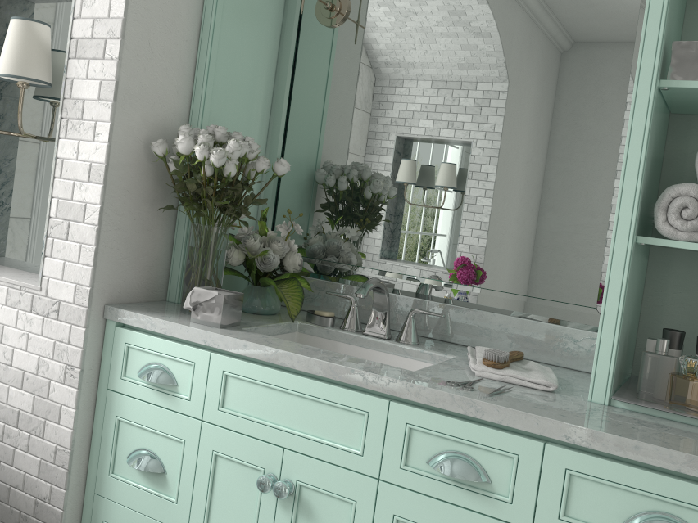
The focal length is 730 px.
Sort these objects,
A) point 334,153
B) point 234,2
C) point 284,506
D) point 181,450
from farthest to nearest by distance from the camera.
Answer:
point 334,153 → point 234,2 → point 181,450 → point 284,506

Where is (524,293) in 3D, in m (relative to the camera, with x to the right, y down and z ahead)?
(0.59, 0.11, 2.47)

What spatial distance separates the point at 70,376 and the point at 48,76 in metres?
1.01

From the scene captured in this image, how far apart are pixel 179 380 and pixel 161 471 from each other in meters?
0.29

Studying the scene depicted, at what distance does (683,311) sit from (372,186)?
114 centimetres

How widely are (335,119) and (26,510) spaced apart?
5.81 ft

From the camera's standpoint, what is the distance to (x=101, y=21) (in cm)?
231

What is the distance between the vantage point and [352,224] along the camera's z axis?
278 centimetres

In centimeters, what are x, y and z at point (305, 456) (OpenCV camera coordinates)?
(-12, 54, 204)

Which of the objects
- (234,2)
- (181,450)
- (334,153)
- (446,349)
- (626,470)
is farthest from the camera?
(334,153)

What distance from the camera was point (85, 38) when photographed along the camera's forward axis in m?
2.35

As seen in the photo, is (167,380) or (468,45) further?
(468,45)

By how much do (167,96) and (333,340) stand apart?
1029mm

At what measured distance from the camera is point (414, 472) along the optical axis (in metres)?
1.89

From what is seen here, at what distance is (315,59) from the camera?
286 centimetres

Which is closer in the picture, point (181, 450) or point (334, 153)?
point (181, 450)

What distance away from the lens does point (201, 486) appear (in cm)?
221

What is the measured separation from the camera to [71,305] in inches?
93.3

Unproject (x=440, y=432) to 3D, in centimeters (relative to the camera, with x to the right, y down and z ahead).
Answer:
(23, 43, 186)

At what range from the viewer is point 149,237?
253cm

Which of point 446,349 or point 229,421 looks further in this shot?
point 446,349

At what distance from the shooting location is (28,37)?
236 centimetres

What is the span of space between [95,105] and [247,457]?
1215mm
